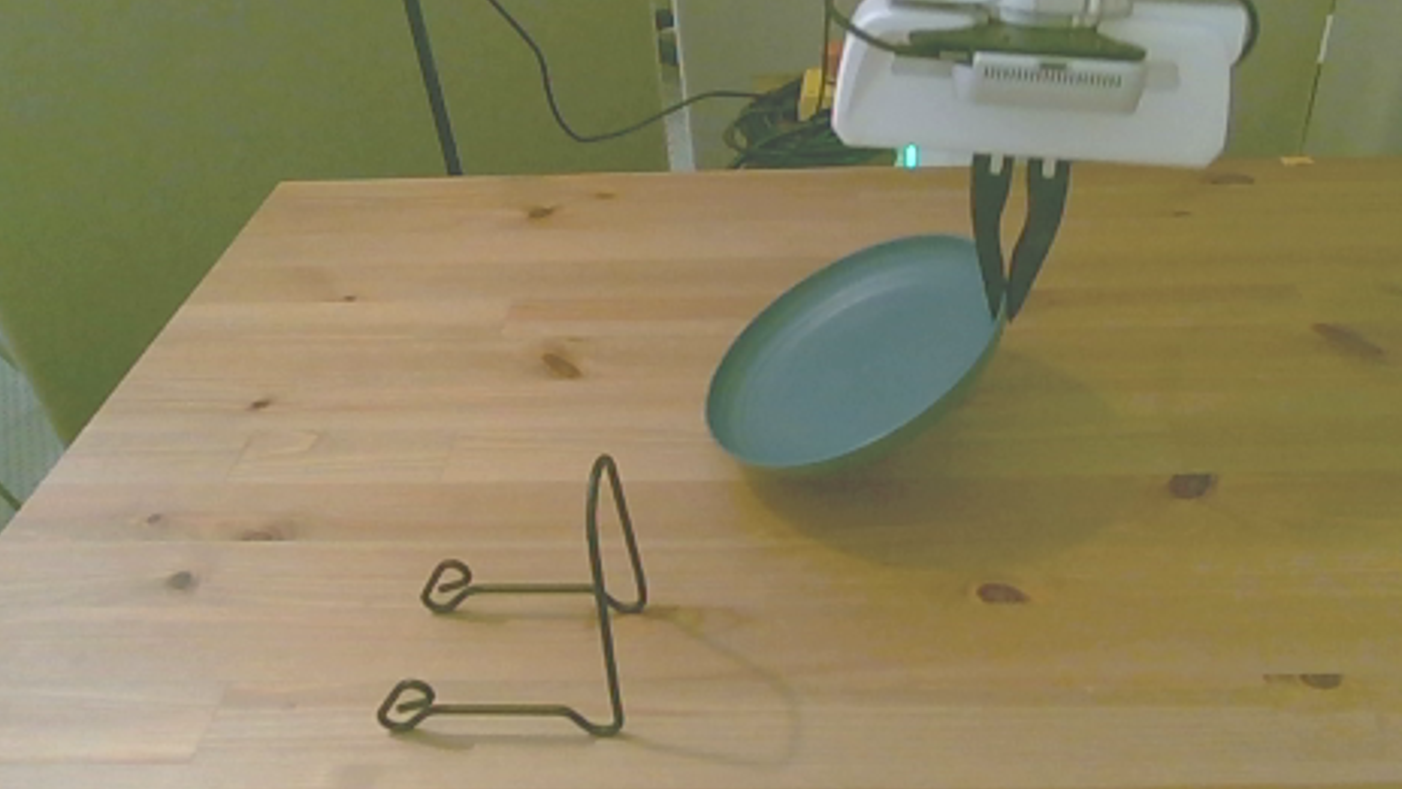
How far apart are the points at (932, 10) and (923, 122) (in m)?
0.058
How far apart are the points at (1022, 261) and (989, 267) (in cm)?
1.8
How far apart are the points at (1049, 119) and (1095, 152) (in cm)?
3.0
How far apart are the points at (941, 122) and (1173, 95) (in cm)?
11.4
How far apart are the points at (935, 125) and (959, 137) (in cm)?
1.4
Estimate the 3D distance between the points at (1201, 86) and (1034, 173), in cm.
9.1
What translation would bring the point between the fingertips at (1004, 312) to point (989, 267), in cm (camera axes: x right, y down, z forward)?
-1.2, -2.5, -2.3
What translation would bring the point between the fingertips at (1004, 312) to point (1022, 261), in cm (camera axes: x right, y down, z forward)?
0.5, -2.9, -2.5
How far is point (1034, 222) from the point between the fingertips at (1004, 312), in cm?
6.1
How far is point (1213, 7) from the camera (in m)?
0.580
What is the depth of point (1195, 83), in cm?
58.1
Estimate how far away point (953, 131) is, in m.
0.597
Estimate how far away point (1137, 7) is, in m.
0.581
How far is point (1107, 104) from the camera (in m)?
0.587
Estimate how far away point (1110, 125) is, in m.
0.592
